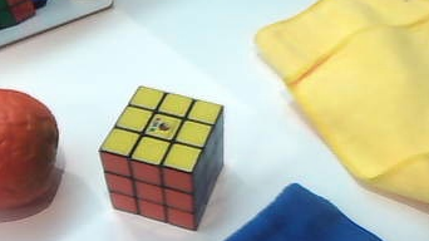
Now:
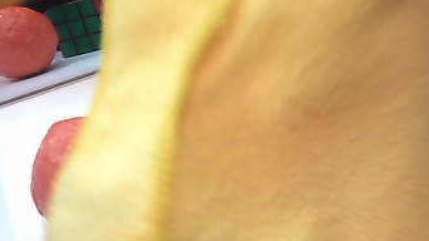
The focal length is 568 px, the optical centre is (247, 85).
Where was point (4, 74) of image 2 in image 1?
out of view
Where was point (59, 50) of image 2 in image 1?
out of view
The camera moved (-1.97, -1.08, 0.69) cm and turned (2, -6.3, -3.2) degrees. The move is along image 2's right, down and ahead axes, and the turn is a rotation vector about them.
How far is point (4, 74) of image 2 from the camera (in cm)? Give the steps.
In image 1: out of view, so can't triangulate
Depth ≈ 44.2 cm
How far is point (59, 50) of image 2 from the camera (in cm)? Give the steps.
In image 1: out of view, so can't triangulate
Depth ≈ 47.1 cm
